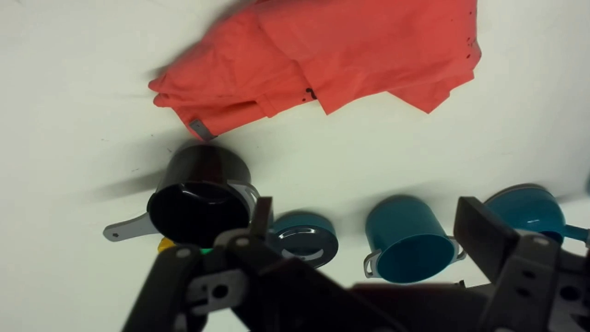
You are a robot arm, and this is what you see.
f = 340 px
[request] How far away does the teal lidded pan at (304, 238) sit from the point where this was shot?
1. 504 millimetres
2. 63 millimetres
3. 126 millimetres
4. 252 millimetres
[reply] 1
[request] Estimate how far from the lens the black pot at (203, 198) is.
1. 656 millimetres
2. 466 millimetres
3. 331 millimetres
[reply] 2
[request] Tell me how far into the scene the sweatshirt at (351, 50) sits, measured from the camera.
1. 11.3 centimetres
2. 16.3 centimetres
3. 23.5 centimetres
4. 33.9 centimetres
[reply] 4
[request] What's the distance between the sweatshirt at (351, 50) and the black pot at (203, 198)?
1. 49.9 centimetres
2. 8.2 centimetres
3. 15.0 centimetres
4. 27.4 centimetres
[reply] 4
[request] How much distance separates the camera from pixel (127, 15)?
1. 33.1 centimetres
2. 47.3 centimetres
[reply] 1
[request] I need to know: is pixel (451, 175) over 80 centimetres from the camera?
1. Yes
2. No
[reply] 2
